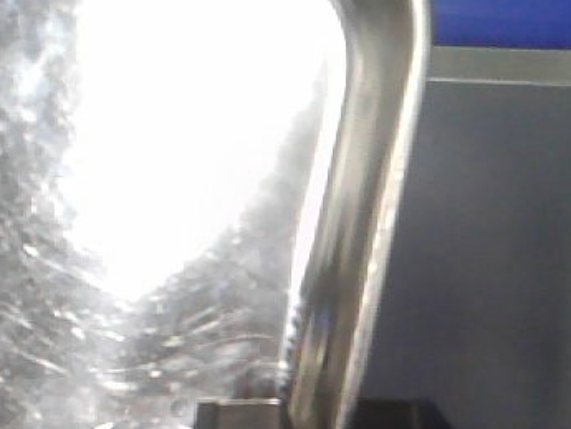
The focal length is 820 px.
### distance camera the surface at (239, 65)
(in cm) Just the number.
15.1

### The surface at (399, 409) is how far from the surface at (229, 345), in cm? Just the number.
4.9

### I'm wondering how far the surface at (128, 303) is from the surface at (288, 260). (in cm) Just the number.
3.2

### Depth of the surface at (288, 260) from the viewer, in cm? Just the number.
14.7

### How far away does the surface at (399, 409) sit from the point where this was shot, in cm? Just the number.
10.5

